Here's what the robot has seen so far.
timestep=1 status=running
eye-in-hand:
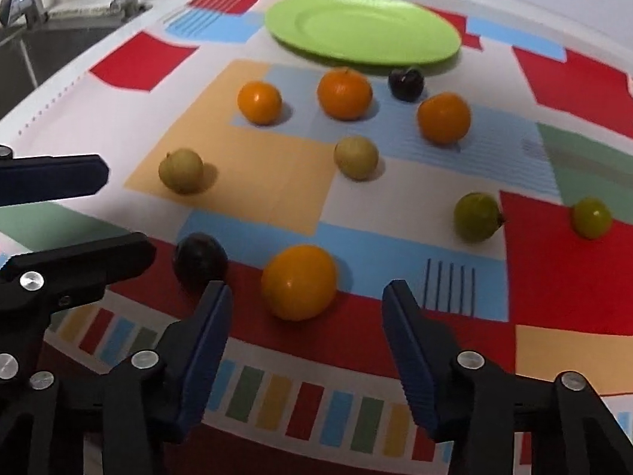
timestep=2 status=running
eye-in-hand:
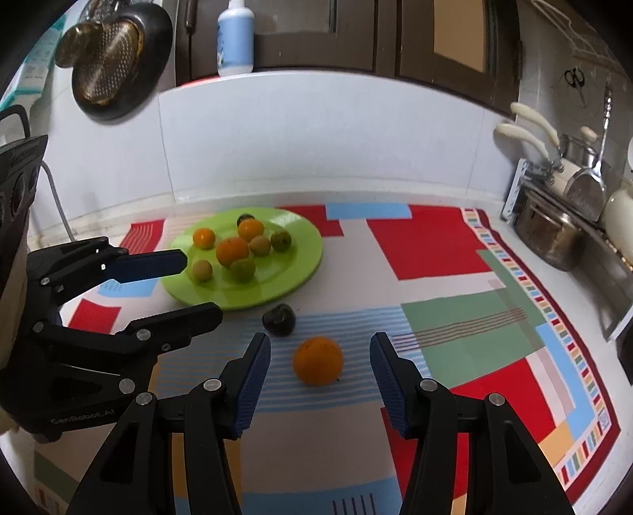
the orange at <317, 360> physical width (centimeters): 3.9
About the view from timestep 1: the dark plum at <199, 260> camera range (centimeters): 15.8
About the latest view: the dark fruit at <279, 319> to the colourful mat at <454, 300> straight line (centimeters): 20.7
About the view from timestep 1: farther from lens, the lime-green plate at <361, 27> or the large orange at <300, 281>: lime-green plate
